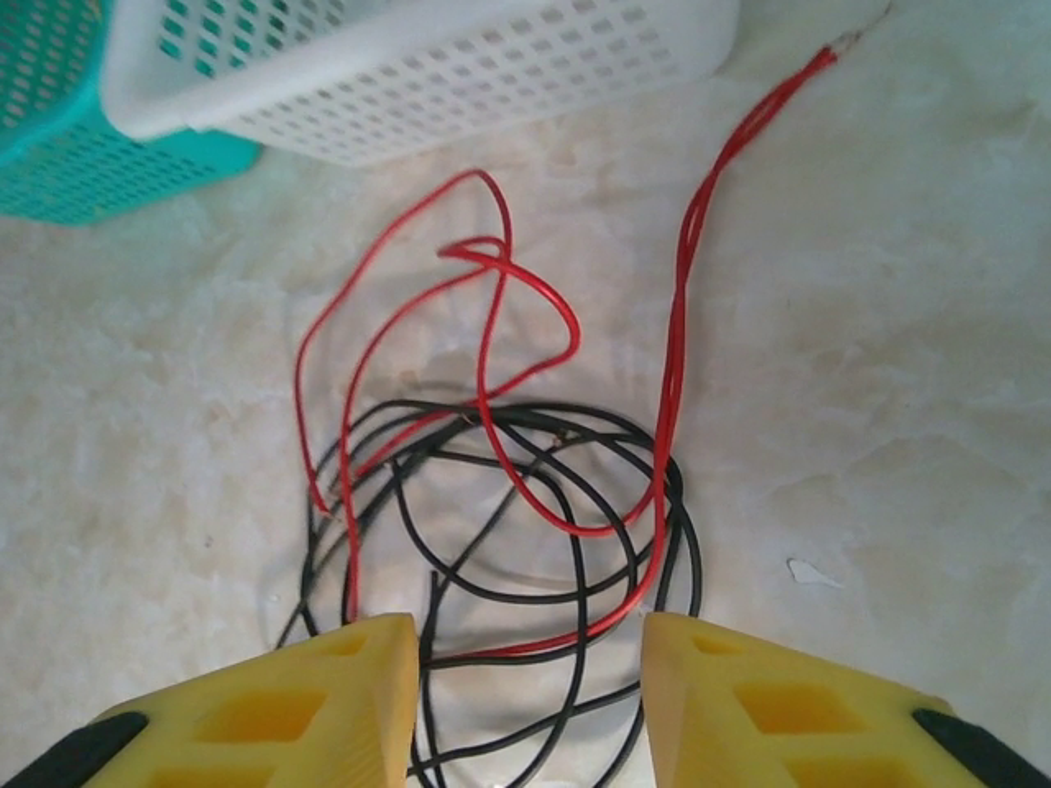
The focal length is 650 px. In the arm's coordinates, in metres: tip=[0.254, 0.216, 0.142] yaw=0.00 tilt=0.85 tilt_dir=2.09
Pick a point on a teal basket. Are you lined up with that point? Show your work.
Teal basket: at (71, 171)
Going straight down, the gripper lands at: (730, 602)
Offset right in the picture: about -0.311 m
Offset up in the picture: about 0.221 m
Picture right, in the arm's axes = (cos(yaw), sin(yaw)) = (cos(0.00), sin(0.00)) = (1.000, 0.000)
Picture up, in the arm's axes = (-sin(yaw), cos(yaw)) = (0.000, 1.000)
Move = offset right * picture right + offset up * picture up = -0.311 * (1.000, 0.000) + 0.221 * (0.000, 1.000) = (-0.311, 0.221) m
New position = tip + move = (0.254, 0.216) + (-0.311, 0.221) = (-0.057, 0.437) m
Length of the move = sqrt((-0.311)^2 + 0.221^2) = 0.382 m
Lined up (within 0.02 m)? 0.382 >= 0.02, so no
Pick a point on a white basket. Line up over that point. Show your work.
White basket: at (337, 81)
Going straight down, the gripper lands at: (730, 602)
Offset right in the picture: about -0.080 m
Offset up in the picture: about 0.155 m
Picture right, in the arm's axes = (cos(yaw), sin(yaw)) = (cos(0.00), sin(0.00)) = (1.000, 0.000)
Picture up, in the arm's axes = (-sin(yaw), cos(yaw)) = (0.000, 1.000)
Move = offset right * picture right + offset up * picture up = -0.080 * (1.000, 0.000) + 0.155 * (0.000, 1.000) = (-0.080, 0.155) m
New position = tip + move = (0.254, 0.216) + (-0.080, 0.155) = (0.174, 0.371) m
Length of the move = sqrt((-0.080)^2 + 0.155^2) = 0.174 m
Lined up before moving (within 0.02 m)? 0.174 >= 0.02, so no
